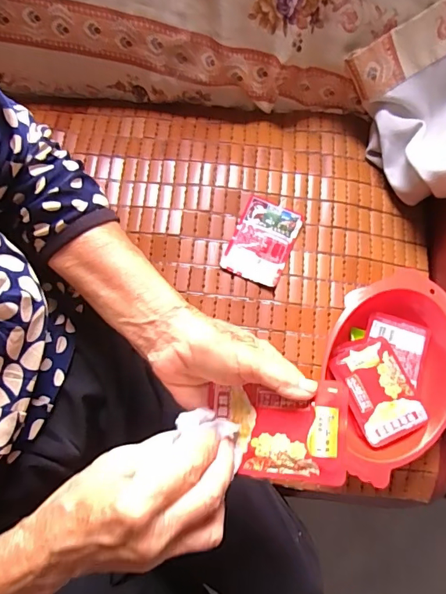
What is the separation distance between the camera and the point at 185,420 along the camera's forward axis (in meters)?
0.322

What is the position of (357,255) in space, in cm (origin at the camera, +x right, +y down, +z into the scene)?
(16.3, -5.0, 55.2)

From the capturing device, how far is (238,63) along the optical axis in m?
0.538

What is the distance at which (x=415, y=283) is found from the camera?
49.2cm

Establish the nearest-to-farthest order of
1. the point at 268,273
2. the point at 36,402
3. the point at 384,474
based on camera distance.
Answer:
the point at 36,402 < the point at 384,474 < the point at 268,273

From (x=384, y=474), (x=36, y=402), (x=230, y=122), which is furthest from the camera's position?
(x=230, y=122)

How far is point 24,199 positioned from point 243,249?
27.2 centimetres

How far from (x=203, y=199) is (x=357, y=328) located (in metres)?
0.239

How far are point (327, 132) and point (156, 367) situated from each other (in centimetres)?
42.6

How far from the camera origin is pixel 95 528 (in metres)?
0.263

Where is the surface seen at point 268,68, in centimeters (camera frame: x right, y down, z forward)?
(5.5, -27.7, 55.2)

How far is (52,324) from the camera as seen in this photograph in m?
0.380

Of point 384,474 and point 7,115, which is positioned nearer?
point 7,115

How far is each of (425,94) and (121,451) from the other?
513mm

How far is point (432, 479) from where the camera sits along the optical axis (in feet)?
1.663

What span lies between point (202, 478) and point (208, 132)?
17.60 inches

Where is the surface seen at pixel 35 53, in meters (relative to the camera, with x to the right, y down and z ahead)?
(-0.231, -0.301, 0.562)

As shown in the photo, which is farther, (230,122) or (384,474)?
(230,122)

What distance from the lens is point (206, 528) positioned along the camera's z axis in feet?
0.968

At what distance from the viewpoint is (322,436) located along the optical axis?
0.318m

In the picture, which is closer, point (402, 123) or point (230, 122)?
point (402, 123)

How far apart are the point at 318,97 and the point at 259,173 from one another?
0.131m

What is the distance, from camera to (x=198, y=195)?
56.2cm
